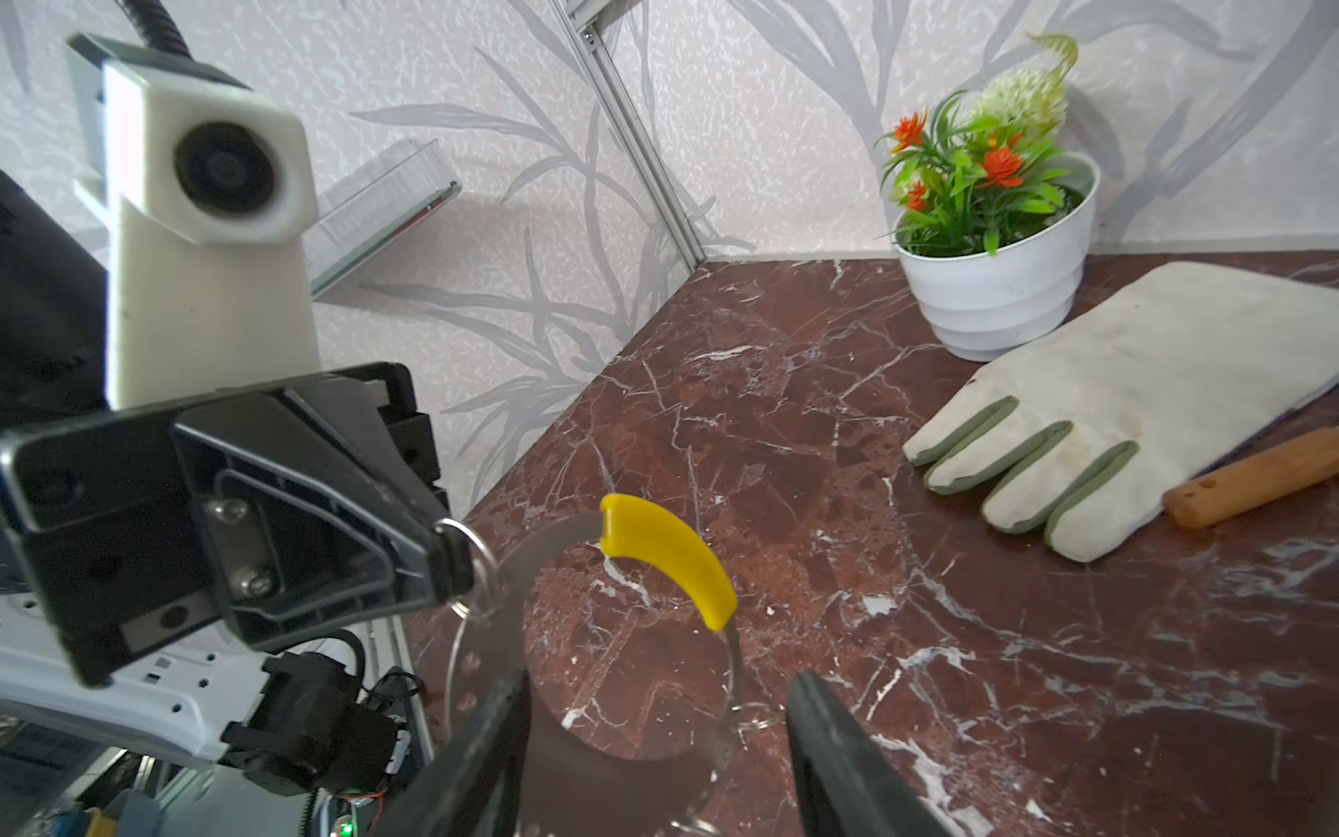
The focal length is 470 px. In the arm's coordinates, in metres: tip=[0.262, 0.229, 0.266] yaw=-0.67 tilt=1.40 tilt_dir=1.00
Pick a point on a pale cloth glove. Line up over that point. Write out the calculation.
Pale cloth glove: pixel (1123, 406)
Going straight down, the gripper lands: below the image
Gap right in the image: about 0.235 m
Gap up in the image: about 0.209 m
Image right, in the arm's axes = (cos(yaw), sin(yaw)) = (cos(-0.67), sin(-0.67)) = (0.784, -0.621)
Image up, in the arm's axes = (-sin(yaw), cos(yaw)) = (0.621, 0.784)
Move = gap right * image right + gap up * image up = 0.235 * (0.784, -0.621) + 0.209 * (0.621, 0.784) = (0.314, 0.018) m
New position = tip + move = (0.262, 0.229) + (0.314, 0.018) = (0.576, 0.247) m
Distance to move = sqrt(0.314^2 + 0.018^2) = 0.315 m
Lined up before moving (within 0.02 m)? 0.315 >= 0.02, so no
